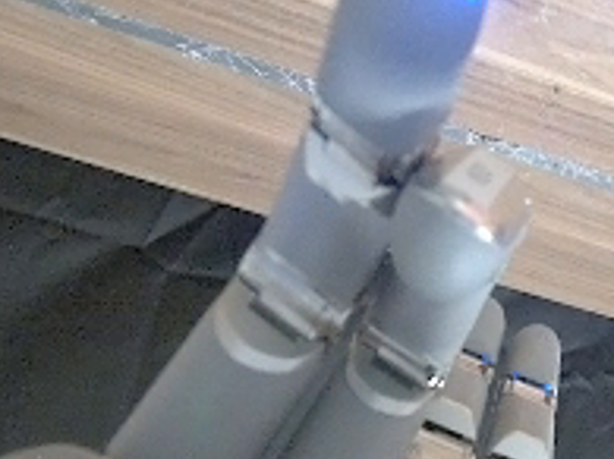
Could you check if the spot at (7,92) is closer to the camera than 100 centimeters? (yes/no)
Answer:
yes
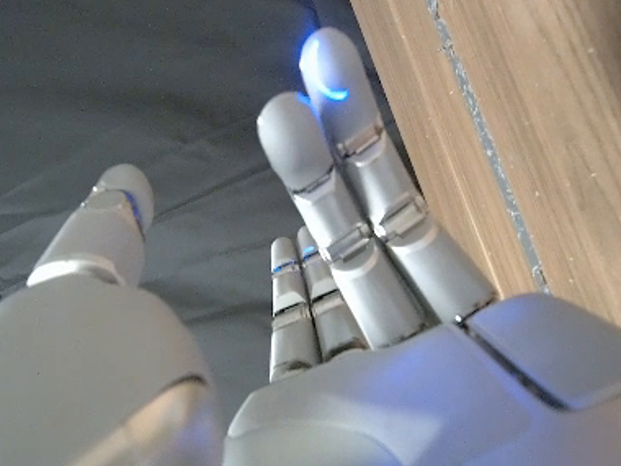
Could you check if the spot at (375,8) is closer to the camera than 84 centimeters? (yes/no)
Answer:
yes
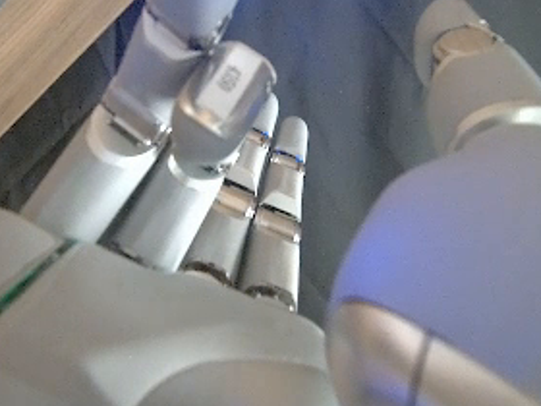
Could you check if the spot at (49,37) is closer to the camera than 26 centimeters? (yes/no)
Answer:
no
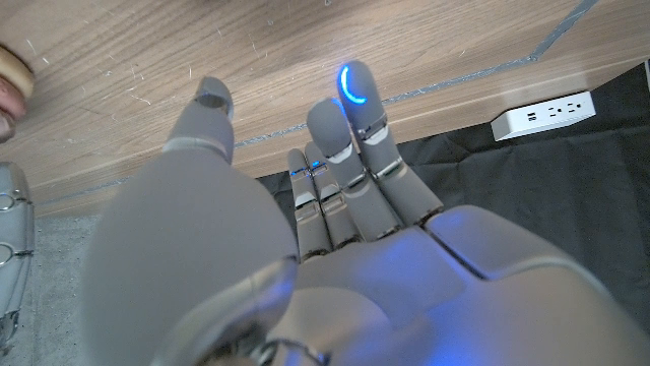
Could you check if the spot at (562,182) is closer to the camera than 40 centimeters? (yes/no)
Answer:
no
